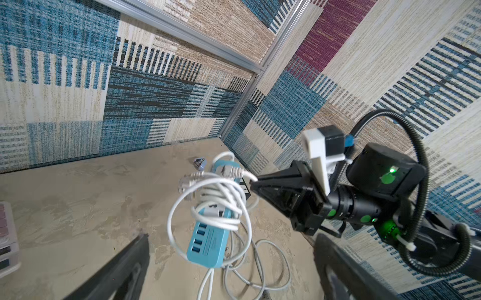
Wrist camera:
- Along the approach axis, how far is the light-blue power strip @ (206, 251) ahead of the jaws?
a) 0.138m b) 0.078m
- b)
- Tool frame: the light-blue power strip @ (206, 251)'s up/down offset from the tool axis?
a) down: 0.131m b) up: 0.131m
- a)
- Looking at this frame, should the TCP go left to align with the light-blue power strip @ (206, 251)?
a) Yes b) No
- a)
